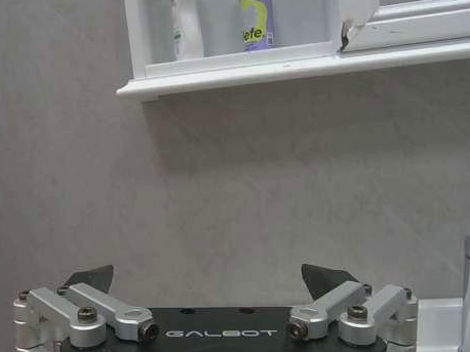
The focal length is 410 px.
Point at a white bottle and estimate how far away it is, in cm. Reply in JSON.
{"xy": [182, 8], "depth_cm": 56.3}
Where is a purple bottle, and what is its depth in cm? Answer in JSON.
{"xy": [256, 7], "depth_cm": 55.1}
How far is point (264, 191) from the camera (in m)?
0.657
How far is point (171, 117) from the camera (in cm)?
66.1
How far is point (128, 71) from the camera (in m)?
0.664
